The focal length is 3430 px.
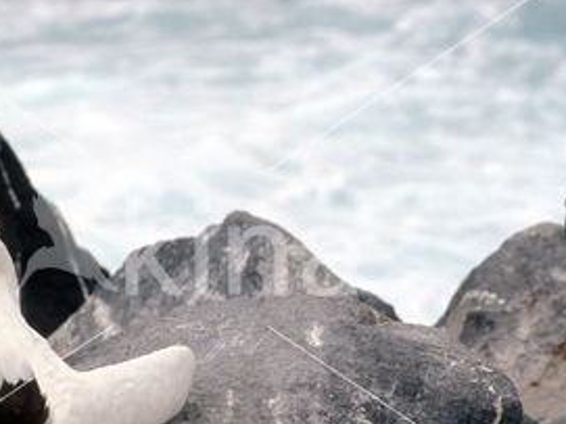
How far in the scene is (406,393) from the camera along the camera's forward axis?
12.7 m

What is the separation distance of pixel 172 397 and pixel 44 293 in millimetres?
12360

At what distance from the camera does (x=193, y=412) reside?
12.6 meters

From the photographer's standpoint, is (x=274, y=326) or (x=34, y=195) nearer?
(x=274, y=326)

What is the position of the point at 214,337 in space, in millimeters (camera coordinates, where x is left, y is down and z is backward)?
(275, 500, -13665)

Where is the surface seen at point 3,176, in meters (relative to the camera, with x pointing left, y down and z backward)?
(2.09, -0.27, -25.54)

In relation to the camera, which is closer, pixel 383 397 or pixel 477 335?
pixel 383 397

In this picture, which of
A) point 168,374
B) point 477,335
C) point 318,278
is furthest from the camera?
point 477,335

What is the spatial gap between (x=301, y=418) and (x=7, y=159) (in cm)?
1376

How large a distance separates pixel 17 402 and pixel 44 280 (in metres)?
13.1

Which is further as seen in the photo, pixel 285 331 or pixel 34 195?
pixel 34 195

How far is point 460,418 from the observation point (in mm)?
12632

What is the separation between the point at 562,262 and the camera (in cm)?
2563

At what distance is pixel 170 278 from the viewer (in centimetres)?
1966

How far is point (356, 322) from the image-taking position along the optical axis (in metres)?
13.7

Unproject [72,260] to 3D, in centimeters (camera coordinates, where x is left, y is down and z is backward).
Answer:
(153, 35, -2478)

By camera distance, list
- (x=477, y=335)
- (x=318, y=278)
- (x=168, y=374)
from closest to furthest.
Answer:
(x=168, y=374) < (x=318, y=278) < (x=477, y=335)

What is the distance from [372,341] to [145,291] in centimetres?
649

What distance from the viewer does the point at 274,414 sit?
1247 centimetres

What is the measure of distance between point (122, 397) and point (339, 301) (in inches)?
94.4

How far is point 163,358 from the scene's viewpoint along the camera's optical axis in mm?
12059

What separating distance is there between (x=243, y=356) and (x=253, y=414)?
0.74 m

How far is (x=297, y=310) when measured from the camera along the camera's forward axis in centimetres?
1378
